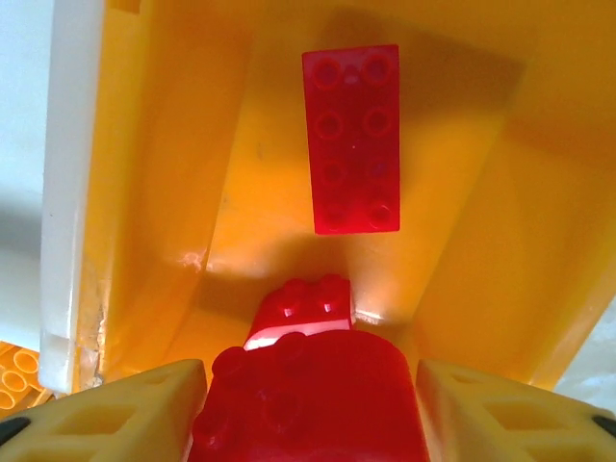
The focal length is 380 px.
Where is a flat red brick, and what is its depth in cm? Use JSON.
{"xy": [351, 140], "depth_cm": 12.6}
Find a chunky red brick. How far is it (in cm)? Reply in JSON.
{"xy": [308, 405], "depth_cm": 7.6}
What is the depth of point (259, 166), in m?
0.157
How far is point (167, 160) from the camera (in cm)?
10.3
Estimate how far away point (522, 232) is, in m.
0.111
